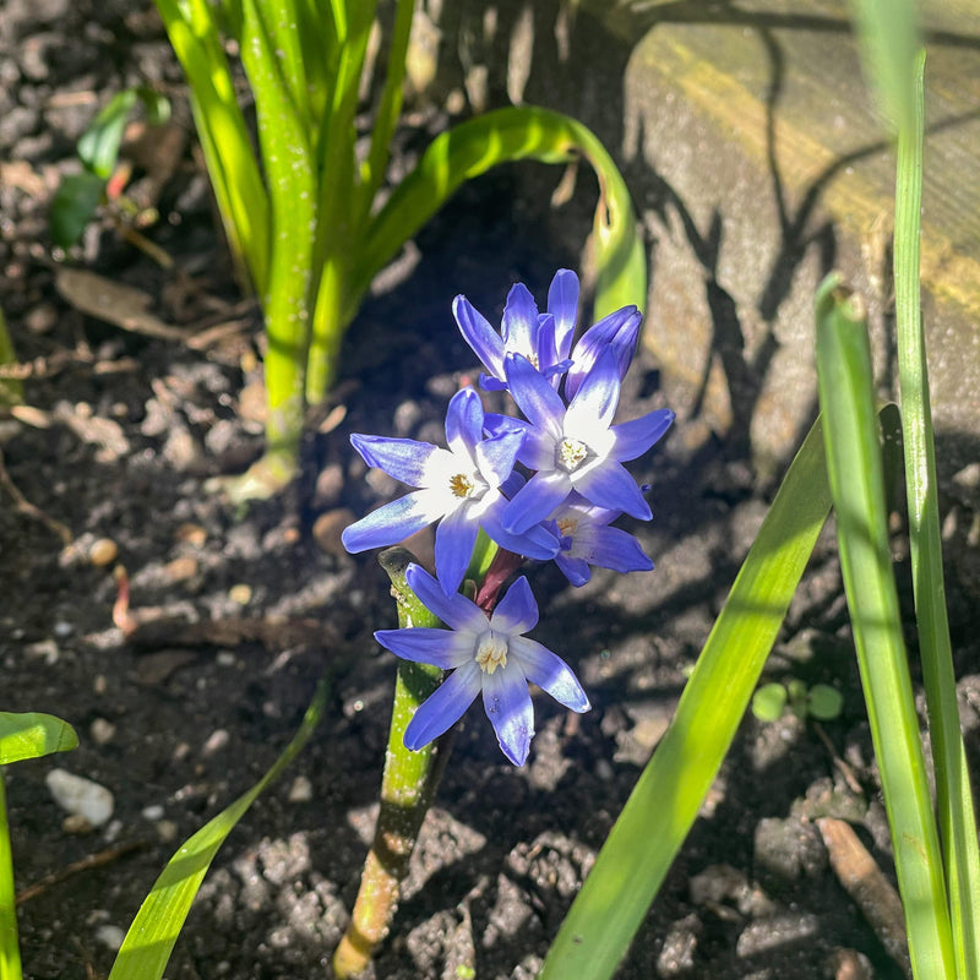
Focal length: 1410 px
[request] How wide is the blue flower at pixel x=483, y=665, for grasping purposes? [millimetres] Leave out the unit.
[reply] 38
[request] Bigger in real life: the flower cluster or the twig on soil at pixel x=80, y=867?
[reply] flower cluster
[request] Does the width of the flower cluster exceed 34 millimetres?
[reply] Yes
